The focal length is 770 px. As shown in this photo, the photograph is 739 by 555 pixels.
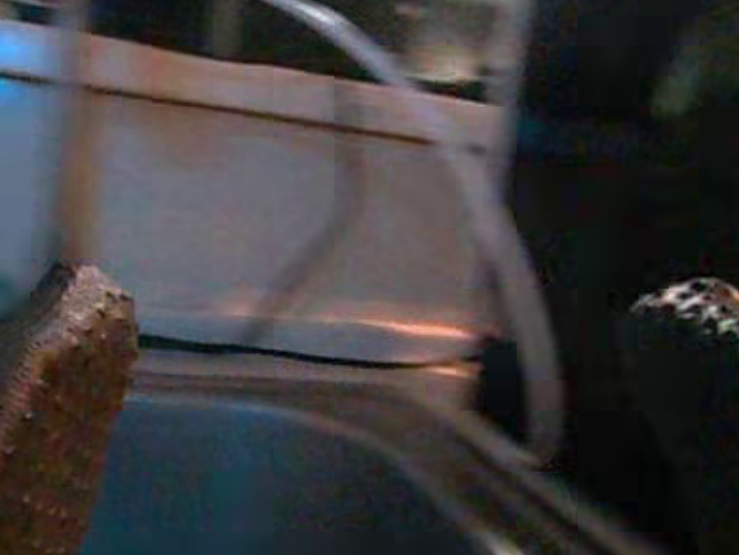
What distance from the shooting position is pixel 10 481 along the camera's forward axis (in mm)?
63

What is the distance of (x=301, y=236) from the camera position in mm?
587

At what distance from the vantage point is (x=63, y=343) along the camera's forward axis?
0.249ft

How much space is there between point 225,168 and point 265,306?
114 millimetres

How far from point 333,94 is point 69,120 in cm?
19.0

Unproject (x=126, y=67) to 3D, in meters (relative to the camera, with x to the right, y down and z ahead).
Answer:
(-0.167, -0.144, 0.501)

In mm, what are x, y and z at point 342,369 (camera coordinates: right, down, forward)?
(-22, 72, 597)

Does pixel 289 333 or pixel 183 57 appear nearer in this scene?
pixel 183 57

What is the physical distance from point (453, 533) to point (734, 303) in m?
0.341

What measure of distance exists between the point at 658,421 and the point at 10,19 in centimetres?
52.0

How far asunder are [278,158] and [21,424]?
0.514m

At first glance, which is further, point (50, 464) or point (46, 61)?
point (46, 61)

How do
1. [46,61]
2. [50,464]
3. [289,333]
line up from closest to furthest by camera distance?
[50,464], [46,61], [289,333]

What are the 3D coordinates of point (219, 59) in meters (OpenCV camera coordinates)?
(-0.107, -0.155, 0.525)

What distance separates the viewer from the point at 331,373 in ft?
1.920

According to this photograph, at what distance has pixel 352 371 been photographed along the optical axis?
596 mm

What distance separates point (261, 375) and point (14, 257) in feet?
0.638

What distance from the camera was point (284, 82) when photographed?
0.545m

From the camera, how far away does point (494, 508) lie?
0.401 meters

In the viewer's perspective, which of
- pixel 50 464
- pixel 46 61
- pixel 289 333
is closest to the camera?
pixel 50 464

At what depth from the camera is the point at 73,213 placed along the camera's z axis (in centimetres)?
52.0

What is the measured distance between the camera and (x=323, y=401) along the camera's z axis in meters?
0.532
